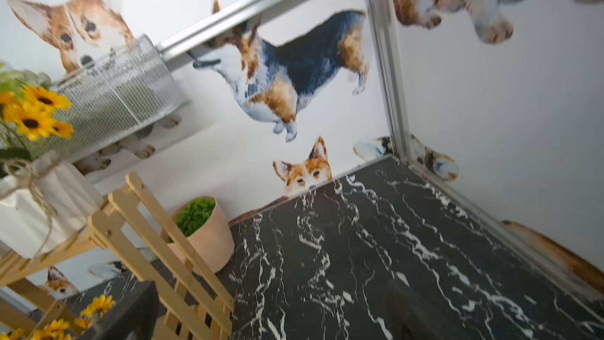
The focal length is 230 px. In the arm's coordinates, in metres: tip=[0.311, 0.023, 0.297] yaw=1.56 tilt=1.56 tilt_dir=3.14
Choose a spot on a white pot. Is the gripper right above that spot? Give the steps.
White pot: pixel (14, 218)
Where the gripper would land: below the image
Offset right in the image ≈ -0.248 m
Offset up in the image ≈ 0.107 m
Image right, in the arm's axes = (cos(yaw), sin(yaw)) = (cos(1.56), sin(1.56)) = (0.011, 1.000)
Image up, in the arm's axes = (-sin(yaw), cos(yaw)) = (-1.000, 0.011)
Move = offset right × image right + offset up × image up = -0.248 × (0.011, 1.000) + 0.107 × (-1.000, 0.011) = (-0.110, -0.247) m
Target = tip + move = (0.311, 0.023) + (-0.110, -0.247) = (0.201, -0.224) m
Length of the move = √((-0.110)² + (-0.247)²) = 0.270 m
Lined up (within 0.02 m)? 0.270 ≥ 0.02, so no
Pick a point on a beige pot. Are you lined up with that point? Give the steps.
Beige pot: pixel (211, 239)
Where the gripper would land: below the image
Offset right in the image ≈ -0.227 m
Offset up in the image ≈ 0.288 m
Image right, in the arm's axes = (cos(yaw), sin(yaw)) = (cos(1.56), sin(1.56)) = (0.011, 1.000)
Image up, in the arm's axes = (-sin(yaw), cos(yaw)) = (-1.000, 0.011)
Move = offset right × image right + offset up × image up = -0.227 × (0.011, 1.000) + 0.288 × (-1.000, 0.011) = (-0.290, -0.224) m
Target = tip + move = (0.311, 0.023) + (-0.290, -0.224) = (0.021, -0.201) m
Length of the move = √((-0.290)² + (-0.224)²) = 0.366 m
Lined up (within 0.02 m)? 0.366 ≥ 0.02, so no
